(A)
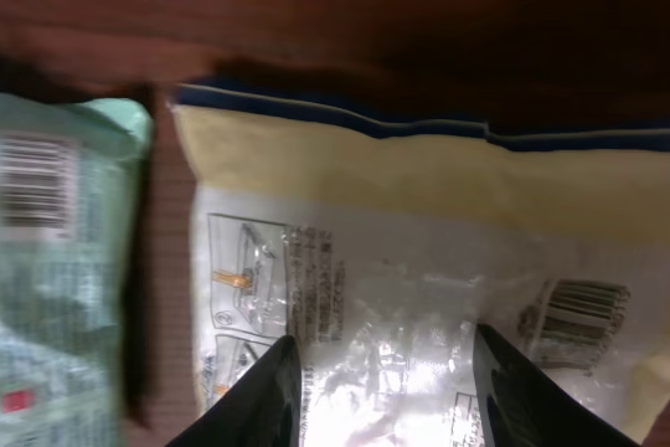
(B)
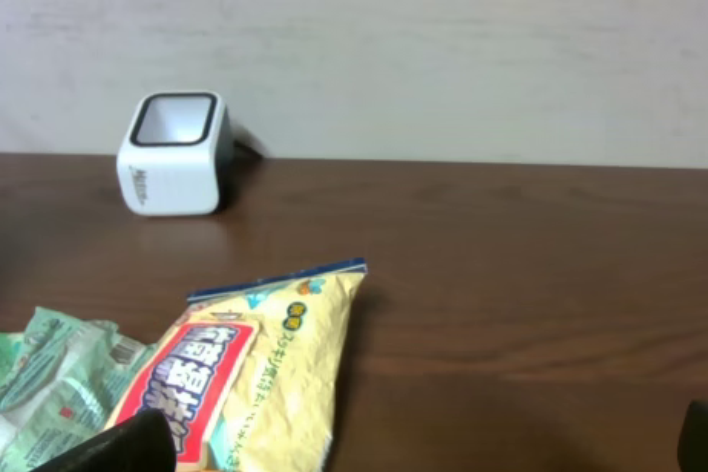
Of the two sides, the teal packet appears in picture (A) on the left.
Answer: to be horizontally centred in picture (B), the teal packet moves right.
